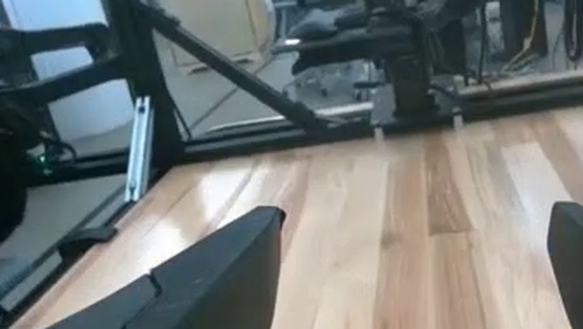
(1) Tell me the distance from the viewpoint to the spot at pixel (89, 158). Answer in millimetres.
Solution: 902 mm
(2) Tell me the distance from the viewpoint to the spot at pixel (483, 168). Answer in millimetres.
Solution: 587 mm
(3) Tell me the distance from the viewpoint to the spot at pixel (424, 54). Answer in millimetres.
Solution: 696 mm
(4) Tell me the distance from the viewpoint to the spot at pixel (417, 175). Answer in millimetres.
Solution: 613 mm
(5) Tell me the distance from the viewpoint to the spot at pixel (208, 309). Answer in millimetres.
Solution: 73 mm
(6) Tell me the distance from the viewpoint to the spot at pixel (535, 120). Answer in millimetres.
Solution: 678 mm
